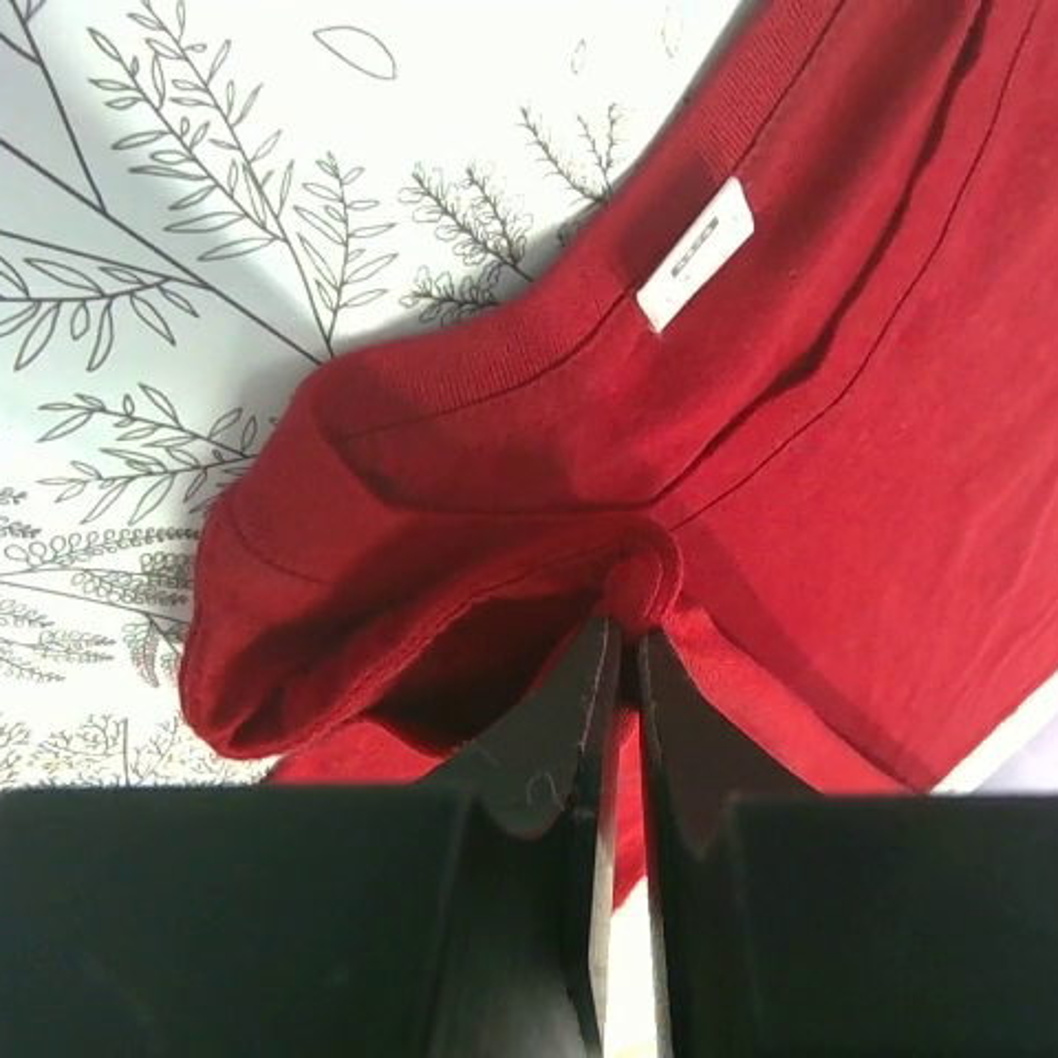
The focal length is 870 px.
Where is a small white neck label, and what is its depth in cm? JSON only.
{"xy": [724, 225], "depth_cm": 15.6}
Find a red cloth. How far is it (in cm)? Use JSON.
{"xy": [929, 428], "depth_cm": 27.2}
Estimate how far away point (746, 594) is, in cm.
26.8
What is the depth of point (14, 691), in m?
0.14
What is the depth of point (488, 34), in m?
0.12
